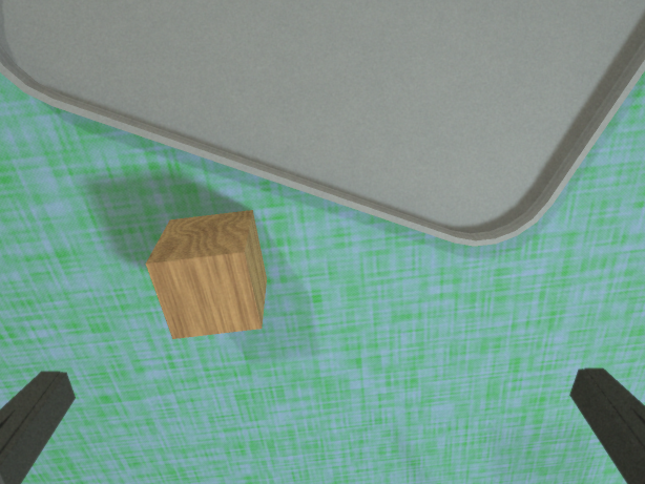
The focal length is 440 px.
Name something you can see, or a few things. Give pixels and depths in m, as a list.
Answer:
- tray (349, 86): 0.205 m
- cube (209, 274): 0.203 m

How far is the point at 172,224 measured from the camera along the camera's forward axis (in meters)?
0.23

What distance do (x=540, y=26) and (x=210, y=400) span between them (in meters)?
0.29

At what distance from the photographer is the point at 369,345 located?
288 mm

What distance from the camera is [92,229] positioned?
9.35 inches

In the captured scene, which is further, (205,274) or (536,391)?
(536,391)

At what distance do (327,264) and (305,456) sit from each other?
0.17m

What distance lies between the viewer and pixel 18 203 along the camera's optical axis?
22.8cm

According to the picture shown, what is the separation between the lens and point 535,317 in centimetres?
28.4

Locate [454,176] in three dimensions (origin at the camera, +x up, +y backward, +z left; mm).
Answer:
(34, -230, -68)

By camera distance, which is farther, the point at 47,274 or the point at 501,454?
the point at 501,454

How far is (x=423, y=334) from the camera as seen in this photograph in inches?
11.25

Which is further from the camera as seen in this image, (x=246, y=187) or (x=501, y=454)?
(x=501, y=454)

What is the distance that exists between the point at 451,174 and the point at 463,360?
0.450ft

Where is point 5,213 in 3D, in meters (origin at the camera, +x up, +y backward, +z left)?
(0.015, -0.231, 0.164)

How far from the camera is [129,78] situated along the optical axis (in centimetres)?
19.9

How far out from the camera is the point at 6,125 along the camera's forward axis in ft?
0.69

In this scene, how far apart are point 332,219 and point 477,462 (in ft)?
0.82
